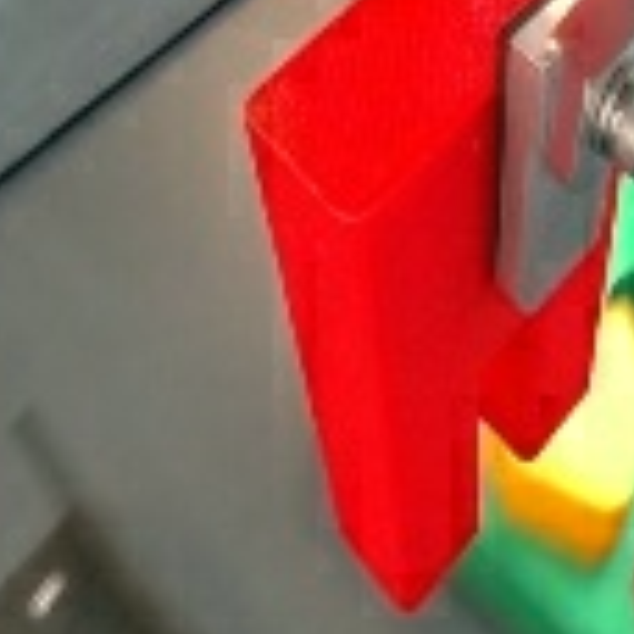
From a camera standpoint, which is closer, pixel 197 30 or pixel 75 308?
pixel 75 308

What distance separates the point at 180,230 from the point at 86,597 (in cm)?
16.8

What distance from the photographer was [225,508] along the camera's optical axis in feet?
1.417

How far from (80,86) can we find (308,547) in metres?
0.267

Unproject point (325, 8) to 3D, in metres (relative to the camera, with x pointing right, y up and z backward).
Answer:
(0.007, 0.152, -0.580)

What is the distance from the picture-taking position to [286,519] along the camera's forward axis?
1.397 ft

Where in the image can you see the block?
(403,280)

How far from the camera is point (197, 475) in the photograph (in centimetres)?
44.1

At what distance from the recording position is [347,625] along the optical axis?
39.9 centimetres

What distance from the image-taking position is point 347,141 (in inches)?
5.10

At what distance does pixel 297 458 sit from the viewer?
0.439 meters

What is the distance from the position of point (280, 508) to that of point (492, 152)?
1.020 feet

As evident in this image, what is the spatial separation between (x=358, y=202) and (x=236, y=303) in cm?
36.2

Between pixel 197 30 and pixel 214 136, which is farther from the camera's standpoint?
pixel 197 30

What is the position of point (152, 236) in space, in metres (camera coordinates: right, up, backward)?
(-0.091, 0.034, -0.510)

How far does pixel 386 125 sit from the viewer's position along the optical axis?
0.423ft

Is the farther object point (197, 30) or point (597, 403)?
point (197, 30)

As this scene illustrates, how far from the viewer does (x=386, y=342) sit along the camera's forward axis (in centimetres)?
14.4
